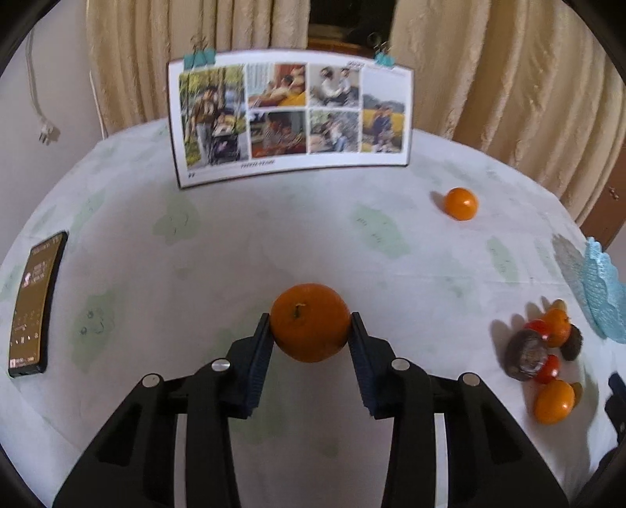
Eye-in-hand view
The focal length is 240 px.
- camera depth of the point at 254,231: 19.2 cm
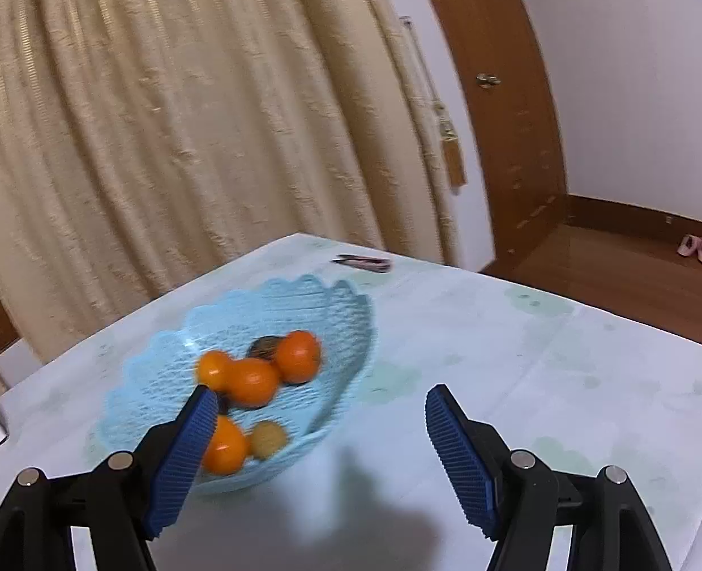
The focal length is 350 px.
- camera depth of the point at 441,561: 11.7 cm
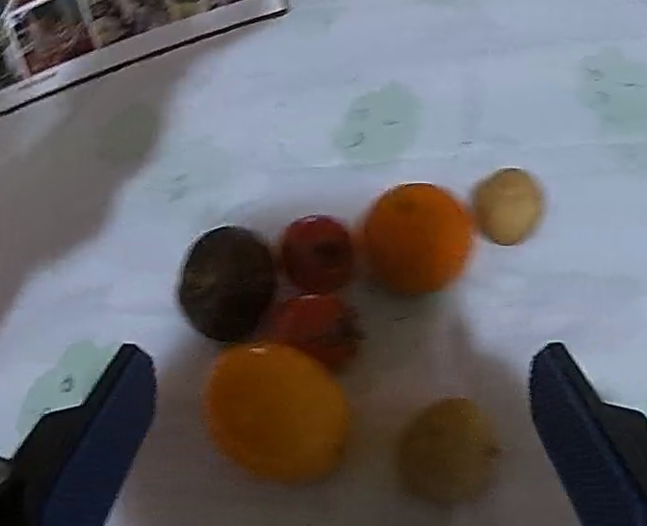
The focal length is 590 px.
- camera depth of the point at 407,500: 15.6 cm
